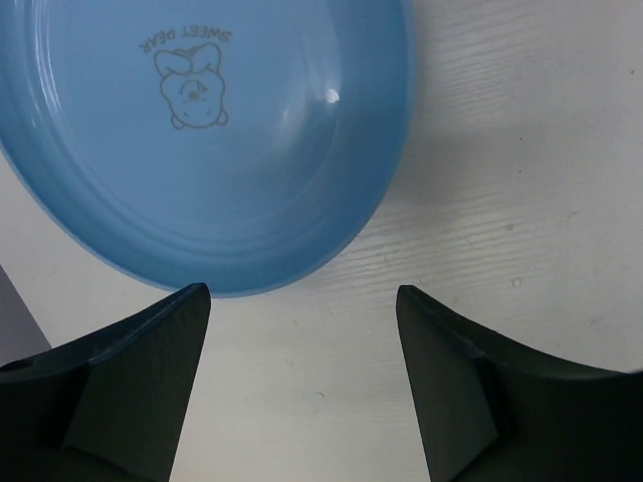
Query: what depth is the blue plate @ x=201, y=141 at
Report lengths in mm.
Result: 195
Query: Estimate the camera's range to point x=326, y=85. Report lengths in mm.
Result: 170
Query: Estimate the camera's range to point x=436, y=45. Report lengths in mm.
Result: 159
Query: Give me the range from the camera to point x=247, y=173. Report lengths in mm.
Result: 196
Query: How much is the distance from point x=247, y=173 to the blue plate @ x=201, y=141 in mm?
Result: 28
